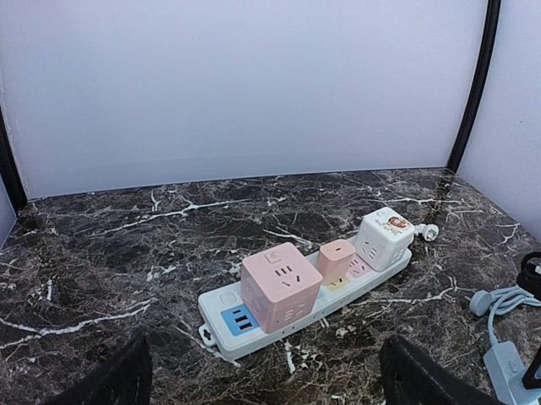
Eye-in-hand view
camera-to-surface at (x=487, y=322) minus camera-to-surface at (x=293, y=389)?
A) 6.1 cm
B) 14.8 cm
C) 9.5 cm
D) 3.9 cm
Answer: A
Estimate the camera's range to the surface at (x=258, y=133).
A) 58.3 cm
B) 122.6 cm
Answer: A
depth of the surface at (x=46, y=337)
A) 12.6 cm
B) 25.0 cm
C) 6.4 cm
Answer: B
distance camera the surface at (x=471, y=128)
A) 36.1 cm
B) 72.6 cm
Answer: B
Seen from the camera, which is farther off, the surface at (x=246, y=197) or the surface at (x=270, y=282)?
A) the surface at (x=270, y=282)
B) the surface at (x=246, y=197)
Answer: B
